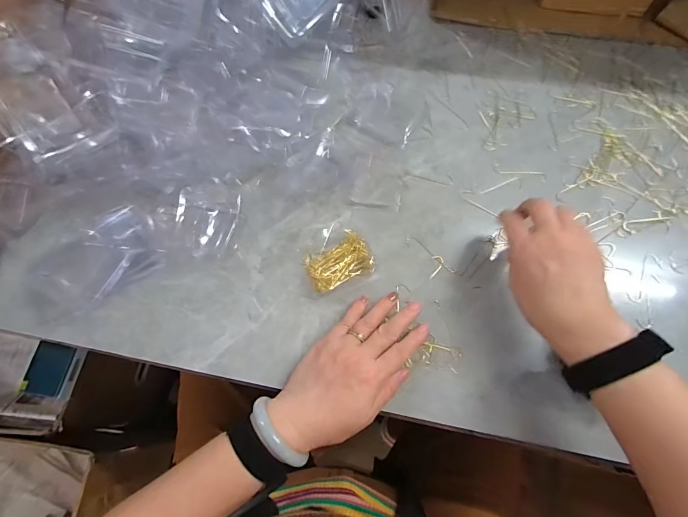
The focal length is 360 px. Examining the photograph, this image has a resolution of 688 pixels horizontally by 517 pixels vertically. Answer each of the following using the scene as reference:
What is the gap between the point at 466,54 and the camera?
526 mm

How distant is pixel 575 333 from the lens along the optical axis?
28.6 centimetres

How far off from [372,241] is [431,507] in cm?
34.0

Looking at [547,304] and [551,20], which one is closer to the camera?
[547,304]

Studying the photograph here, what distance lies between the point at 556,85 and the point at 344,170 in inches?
12.89

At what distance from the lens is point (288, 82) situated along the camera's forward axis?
0.465 meters

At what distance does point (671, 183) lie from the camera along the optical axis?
45.3 cm

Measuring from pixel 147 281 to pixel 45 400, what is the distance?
528 mm

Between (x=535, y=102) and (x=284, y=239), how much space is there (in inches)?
15.15

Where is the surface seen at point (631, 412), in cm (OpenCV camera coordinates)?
(20.4, 11.0, 25.9)

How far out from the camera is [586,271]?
304mm

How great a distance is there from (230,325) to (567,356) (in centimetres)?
31.0

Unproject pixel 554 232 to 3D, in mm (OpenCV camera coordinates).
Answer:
(183, -23, 317)

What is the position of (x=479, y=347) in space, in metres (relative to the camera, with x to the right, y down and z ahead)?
(0.139, 0.092, 0.371)

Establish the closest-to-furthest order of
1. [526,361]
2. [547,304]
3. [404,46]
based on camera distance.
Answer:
[547,304], [526,361], [404,46]

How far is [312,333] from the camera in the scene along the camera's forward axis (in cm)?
37.2

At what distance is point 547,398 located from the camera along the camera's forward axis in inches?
13.59

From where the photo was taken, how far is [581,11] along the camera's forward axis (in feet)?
1.809

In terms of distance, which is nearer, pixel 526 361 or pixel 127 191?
pixel 526 361

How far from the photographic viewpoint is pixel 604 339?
0.902 feet

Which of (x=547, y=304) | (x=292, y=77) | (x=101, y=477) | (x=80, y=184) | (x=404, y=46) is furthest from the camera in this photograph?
(x=101, y=477)

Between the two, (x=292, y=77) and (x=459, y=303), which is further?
(x=292, y=77)

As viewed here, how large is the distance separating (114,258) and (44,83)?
0.205 meters
